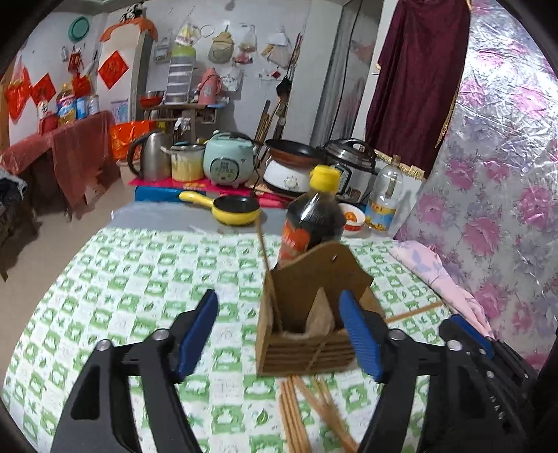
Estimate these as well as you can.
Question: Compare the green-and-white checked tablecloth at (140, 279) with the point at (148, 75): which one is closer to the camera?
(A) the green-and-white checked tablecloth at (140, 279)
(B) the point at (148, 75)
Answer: (A) the green-and-white checked tablecloth at (140, 279)

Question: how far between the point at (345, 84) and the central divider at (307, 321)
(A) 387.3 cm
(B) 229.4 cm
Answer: (B) 229.4 cm

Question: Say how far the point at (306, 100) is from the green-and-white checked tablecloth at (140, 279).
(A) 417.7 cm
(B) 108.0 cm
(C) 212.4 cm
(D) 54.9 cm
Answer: (C) 212.4 cm

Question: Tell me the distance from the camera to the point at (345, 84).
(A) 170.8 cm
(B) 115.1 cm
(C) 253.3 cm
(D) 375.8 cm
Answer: (A) 170.8 cm

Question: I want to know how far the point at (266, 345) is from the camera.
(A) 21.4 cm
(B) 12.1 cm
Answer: (A) 21.4 cm

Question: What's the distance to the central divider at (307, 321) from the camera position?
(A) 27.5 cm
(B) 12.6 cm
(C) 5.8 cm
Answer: (A) 27.5 cm

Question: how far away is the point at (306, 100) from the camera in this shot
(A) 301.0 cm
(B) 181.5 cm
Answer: (B) 181.5 cm

